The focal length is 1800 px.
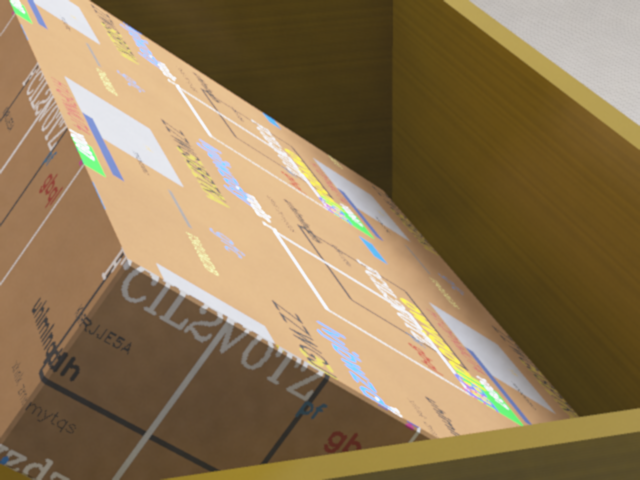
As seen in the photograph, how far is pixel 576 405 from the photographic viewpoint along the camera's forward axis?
594 millimetres

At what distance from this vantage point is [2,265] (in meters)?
0.42

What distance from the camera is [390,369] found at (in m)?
0.42

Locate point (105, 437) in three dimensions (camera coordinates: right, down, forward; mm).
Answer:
(-44, 41, 370)

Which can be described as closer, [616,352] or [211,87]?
[616,352]

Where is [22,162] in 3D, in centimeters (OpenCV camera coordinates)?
(-7.4, -1.9, 44.6)

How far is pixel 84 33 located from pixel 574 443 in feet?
0.88

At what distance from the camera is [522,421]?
47.2cm

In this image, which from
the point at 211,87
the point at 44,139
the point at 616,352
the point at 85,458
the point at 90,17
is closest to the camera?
the point at 85,458

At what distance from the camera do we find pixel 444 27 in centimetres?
68.0

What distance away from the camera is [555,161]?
588 millimetres

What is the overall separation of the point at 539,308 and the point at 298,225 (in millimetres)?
133

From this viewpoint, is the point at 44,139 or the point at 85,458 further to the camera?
the point at 44,139

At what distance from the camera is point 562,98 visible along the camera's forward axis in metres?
0.58

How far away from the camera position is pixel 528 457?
36.3 centimetres

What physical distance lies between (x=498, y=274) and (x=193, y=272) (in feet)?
0.94

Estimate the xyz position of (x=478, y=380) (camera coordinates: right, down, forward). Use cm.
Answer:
(4.3, 3.8, 48.3)

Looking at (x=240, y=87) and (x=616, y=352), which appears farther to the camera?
(x=240, y=87)

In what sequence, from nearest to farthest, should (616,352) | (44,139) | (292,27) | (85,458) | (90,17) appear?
(85,458) < (44,139) < (616,352) < (90,17) < (292,27)

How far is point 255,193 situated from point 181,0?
21.8cm

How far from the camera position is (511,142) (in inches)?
24.61

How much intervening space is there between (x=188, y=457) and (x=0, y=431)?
0.130 feet

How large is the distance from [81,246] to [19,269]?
31mm
